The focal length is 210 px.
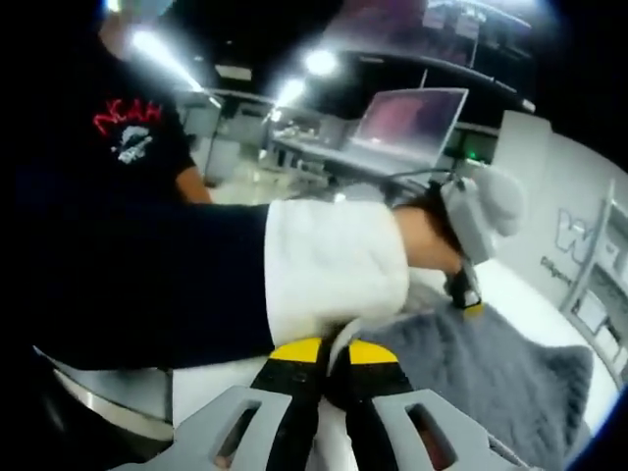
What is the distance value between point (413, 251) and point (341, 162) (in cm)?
17.8

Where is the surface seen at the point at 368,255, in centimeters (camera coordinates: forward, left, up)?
(13.5, -2.7, -0.7)

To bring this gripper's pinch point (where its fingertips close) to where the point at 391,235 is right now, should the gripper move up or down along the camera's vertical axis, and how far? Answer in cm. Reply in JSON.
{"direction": "up", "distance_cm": 6.1}

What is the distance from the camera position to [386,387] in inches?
2.42

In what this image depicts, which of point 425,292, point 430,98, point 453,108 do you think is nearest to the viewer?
point 425,292

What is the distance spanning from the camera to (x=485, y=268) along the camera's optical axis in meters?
0.515

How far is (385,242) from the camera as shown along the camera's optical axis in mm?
137

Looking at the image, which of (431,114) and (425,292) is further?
(431,114)

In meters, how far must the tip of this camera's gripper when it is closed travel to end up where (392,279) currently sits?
0.047

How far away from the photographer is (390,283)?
13.3cm

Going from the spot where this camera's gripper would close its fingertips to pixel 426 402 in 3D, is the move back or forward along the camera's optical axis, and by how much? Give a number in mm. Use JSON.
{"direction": "back", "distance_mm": 81}

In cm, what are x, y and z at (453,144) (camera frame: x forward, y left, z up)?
(292.8, -227.9, 179.5)

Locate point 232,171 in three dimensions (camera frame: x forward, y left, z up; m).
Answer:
(3.107, 1.591, 1.239)

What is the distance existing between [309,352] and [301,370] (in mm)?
15

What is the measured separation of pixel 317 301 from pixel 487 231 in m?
0.142

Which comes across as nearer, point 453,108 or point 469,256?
point 469,256

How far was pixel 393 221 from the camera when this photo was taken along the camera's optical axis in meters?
0.148

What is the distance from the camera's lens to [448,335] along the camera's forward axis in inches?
6.66

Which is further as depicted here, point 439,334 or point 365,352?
point 439,334

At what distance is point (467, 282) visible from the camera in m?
0.167

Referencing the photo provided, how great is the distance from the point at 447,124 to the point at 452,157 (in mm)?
3583

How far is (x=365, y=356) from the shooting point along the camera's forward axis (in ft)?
0.282

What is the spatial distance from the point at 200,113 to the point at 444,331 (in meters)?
4.528

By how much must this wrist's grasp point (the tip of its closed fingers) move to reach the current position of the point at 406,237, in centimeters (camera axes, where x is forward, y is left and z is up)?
(2.6, -5.1, 6.1)

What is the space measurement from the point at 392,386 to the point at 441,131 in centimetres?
42.8

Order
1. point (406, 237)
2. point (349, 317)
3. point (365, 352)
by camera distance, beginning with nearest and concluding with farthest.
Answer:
1. point (365, 352)
2. point (349, 317)
3. point (406, 237)

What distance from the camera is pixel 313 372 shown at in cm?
7.3
